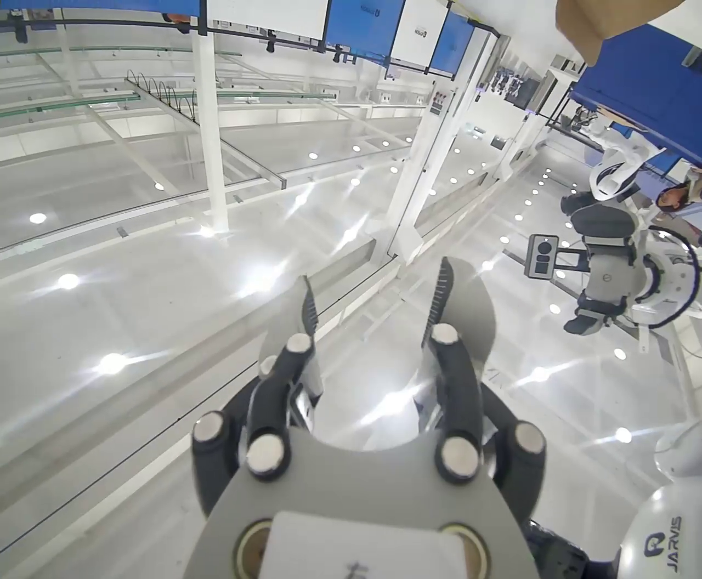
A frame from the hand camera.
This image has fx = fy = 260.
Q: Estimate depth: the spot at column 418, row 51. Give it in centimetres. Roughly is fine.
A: 413 centimetres.
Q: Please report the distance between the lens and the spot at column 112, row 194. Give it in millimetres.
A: 4097 millimetres.
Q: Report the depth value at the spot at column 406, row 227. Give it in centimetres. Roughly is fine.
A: 525 centimetres.
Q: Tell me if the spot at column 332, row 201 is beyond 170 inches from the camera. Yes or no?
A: Yes.
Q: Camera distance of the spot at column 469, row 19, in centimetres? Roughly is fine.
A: 419 centimetres.
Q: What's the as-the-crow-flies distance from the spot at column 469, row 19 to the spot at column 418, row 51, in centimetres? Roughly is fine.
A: 113 centimetres.
